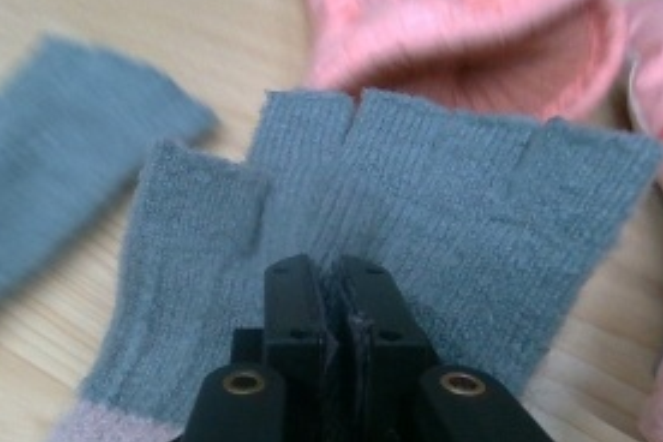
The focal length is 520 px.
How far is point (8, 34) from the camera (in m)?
0.235
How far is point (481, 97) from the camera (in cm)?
16.8
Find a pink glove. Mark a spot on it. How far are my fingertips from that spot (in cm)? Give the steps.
Where the fingertips would meet: at (311, 308), depth ≈ 11.2 cm
Pink glove: at (546, 42), depth ≈ 15.7 cm
Ahead = object depth - fingertip depth = 15.7 - 11.2 = 4.5 cm
Right of the fingertips ≈ 7.5 cm
Down from the fingertips ≈ -7.8 cm
Distance = sqrt(ahead^2 + right^2 + down^2) = sqrt(4.5^2 + 7.5^2 + (-7.8)^2) = 11.7 cm
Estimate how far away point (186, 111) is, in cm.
19.0
